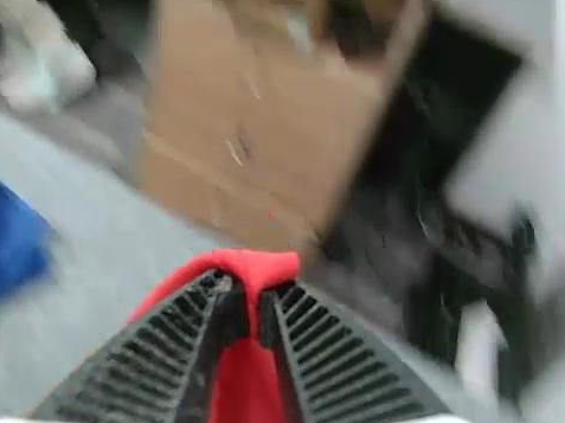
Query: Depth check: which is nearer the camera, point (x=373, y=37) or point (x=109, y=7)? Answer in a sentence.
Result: Of point (x=373, y=37) and point (x=109, y=7), the camera is closer to point (x=373, y=37).
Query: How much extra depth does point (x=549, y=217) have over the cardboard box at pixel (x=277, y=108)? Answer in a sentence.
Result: The depth of point (x=549, y=217) minus the depth of the cardboard box at pixel (x=277, y=108) comes out to 275 mm.
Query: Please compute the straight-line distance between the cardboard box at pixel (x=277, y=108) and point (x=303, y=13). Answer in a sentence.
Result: The cardboard box at pixel (x=277, y=108) and point (x=303, y=13) sit about 202 mm from each other.
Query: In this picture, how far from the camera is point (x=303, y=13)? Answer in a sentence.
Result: Point (x=303, y=13) is at a depth of 941 mm.
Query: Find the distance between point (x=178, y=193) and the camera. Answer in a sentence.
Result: Measured from the camera, point (x=178, y=193) is 1363 mm away.
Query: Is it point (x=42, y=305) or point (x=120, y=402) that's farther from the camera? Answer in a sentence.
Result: For point (x=42, y=305) versus point (x=120, y=402), the deeper object is point (x=42, y=305).
